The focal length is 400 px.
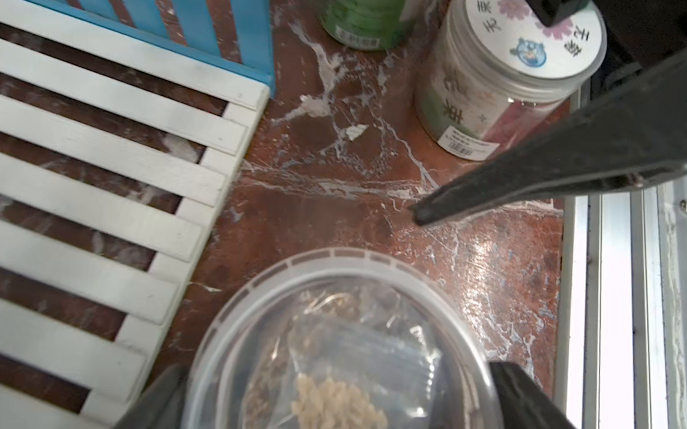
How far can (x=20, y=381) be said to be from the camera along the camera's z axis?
202 mm

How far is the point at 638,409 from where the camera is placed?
240 mm

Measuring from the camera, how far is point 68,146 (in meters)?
0.23

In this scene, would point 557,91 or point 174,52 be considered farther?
point 174,52

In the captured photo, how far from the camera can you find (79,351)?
0.654 ft

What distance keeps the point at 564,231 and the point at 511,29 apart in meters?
0.13

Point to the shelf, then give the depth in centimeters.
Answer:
(22, 174), 21.8 centimeters

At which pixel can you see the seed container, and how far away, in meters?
(342, 396), 0.093 meters

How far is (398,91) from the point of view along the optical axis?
28.2cm

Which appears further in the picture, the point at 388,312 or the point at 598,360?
the point at 598,360

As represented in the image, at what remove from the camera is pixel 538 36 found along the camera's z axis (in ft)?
0.66

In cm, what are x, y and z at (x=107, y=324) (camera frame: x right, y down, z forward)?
(-12.1, 5.2, 21.3)

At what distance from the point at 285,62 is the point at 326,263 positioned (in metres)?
0.22

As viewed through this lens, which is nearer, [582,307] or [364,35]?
[582,307]

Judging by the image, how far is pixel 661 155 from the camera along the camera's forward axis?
0.08 meters

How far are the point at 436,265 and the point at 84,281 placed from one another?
0.19 m

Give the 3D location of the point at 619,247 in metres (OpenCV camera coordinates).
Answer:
(0.181, 0.019, 0.266)

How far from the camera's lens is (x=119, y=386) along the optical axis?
0.650 ft

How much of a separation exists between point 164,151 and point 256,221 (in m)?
0.07
